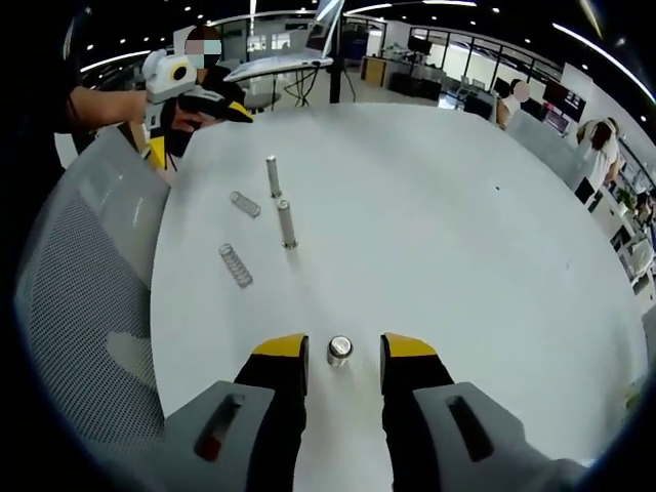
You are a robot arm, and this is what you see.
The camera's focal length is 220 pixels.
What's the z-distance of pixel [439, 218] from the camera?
0.276 m
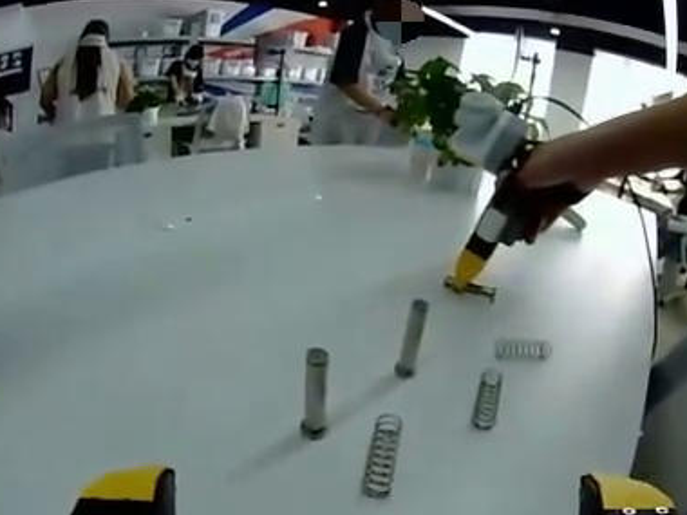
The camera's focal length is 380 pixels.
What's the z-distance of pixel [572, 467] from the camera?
0.183 m
